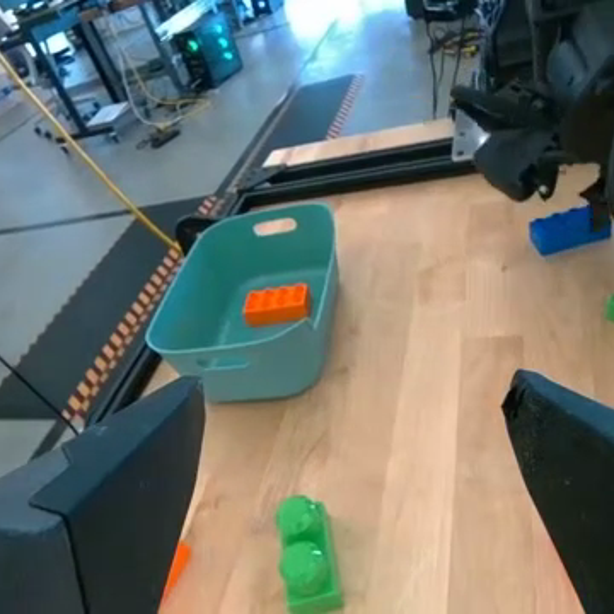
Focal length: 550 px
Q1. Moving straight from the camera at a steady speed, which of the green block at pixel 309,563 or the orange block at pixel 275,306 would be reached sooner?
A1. The green block.

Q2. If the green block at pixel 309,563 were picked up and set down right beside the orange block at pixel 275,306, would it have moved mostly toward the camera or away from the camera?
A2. Away from the camera.

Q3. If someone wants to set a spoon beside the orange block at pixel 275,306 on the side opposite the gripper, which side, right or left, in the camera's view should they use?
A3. Left.

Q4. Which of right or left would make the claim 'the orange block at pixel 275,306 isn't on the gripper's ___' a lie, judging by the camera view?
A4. Left.

